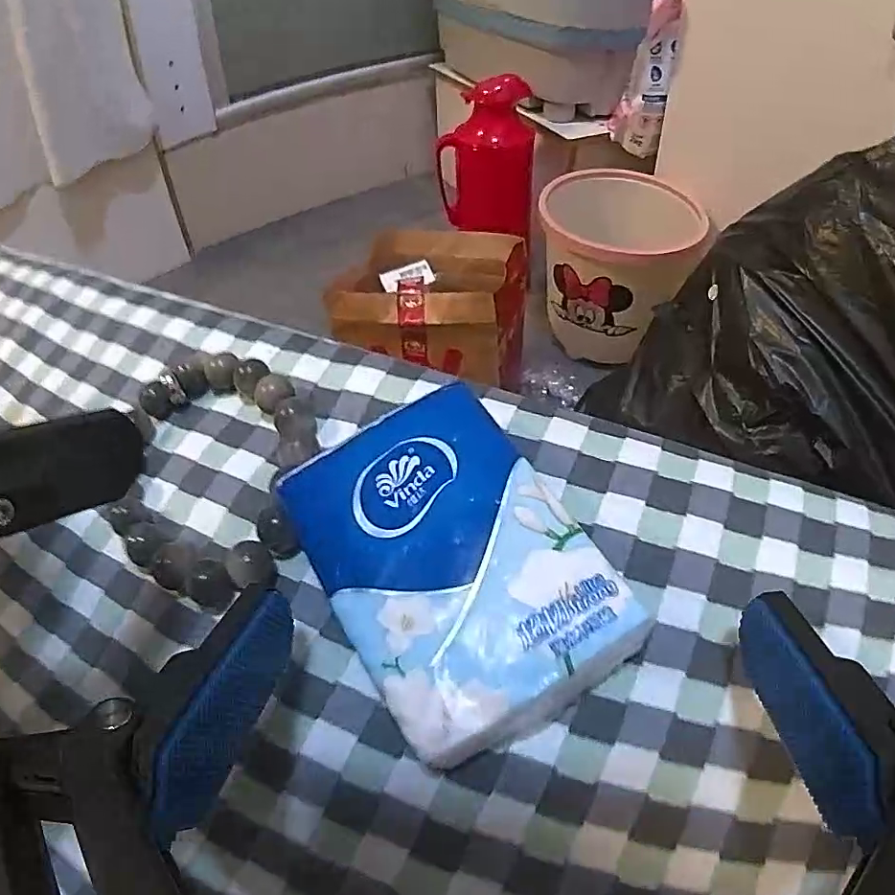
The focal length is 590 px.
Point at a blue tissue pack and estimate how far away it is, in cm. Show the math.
Position in the image: (483, 611)
Edge pixels: (349, 637), (564, 510)
Span in the image = √((564 - 349)² + (637 - 510)²) = 250 px
Real span ≈ 5.0 cm
Depth = focal length × real span / span in the image = 590 × 5.0 / 250 = 11.8 cm
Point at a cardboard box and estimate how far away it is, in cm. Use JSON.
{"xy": [462, 326], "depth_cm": 61.1}
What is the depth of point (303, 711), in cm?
11.3
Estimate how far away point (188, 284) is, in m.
1.04
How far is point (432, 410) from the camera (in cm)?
13.6
